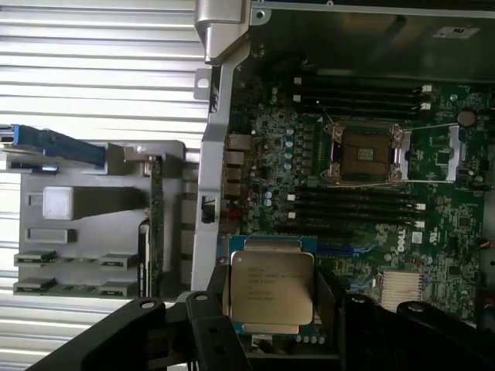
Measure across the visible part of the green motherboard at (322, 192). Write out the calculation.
Actual size ≈ 30.2 cm
Opposite edges: (229, 186), (483, 203)
Apparent size = sqrt((483 - 229)^2 + (203 - 186)^2) = 255 px
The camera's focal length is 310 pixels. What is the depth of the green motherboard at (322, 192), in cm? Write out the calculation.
Depth = focal length * actual size / apparent size = 310 * 30.2 / 255 = 36.7 cm
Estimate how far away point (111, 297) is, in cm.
36.7
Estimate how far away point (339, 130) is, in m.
0.36
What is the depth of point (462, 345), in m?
0.08
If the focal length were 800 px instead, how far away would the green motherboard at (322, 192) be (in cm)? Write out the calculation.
Depth = focal length * actual size / apparent size = 800 * 30.2 / 255 = 94.7 cm
